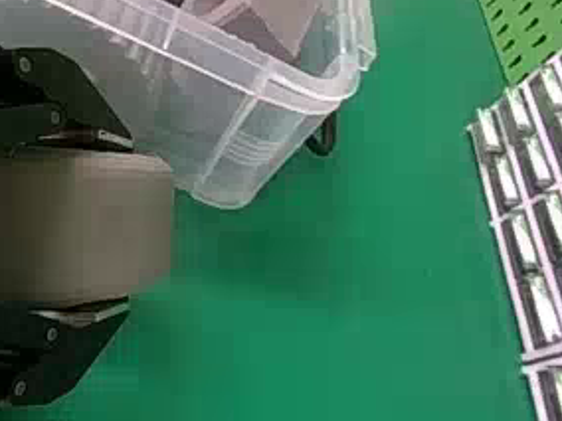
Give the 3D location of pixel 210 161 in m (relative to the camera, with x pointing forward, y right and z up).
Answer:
(0.283, -0.045, 0.032)

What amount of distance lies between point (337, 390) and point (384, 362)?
0.173 ft

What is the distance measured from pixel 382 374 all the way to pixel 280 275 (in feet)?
0.365

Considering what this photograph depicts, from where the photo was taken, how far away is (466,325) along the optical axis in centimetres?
39.4

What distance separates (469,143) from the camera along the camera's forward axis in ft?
1.880

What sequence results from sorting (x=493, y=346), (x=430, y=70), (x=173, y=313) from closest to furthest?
1. (x=173, y=313)
2. (x=493, y=346)
3. (x=430, y=70)

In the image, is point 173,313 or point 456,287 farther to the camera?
point 456,287

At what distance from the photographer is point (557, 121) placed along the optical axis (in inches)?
17.73

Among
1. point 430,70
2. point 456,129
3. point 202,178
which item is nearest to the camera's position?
point 202,178

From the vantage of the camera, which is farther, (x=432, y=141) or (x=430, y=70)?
(x=430, y=70)

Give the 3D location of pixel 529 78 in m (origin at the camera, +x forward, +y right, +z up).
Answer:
(0.513, 0.307, 0.164)

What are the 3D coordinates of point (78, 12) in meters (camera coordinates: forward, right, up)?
(0.191, -0.087, 0.085)

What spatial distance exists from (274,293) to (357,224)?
4.69 inches

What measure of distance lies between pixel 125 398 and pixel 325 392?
13.2cm

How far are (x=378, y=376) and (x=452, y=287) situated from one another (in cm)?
14.0

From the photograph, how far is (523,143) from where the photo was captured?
487 millimetres

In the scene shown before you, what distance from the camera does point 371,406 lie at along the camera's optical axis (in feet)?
0.997

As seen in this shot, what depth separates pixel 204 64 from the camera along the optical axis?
20.8 cm

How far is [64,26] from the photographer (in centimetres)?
21.2

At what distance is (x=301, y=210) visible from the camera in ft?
1.207

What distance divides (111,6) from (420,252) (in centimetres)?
33.4

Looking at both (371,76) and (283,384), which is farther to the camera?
(371,76)

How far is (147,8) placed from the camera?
7.70 inches
